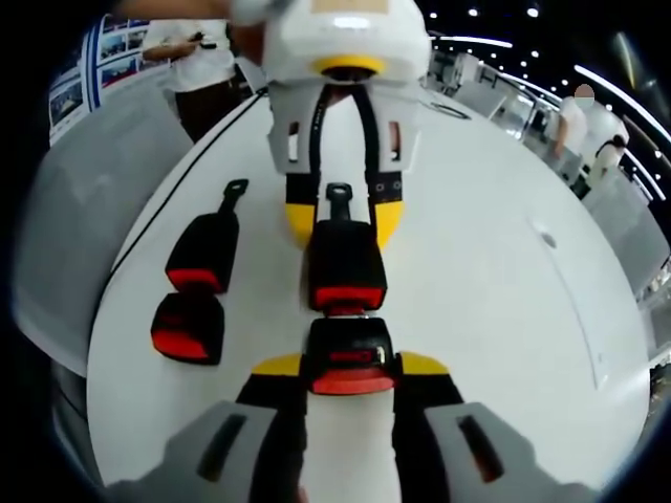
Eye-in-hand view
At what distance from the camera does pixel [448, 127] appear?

About 0.512 m from the camera.

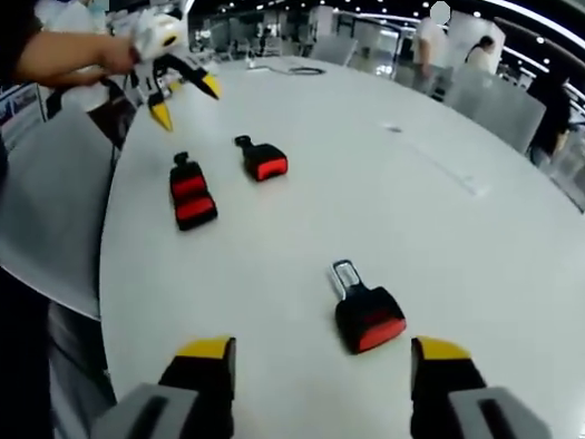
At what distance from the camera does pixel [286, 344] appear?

About 0.178 m from the camera.

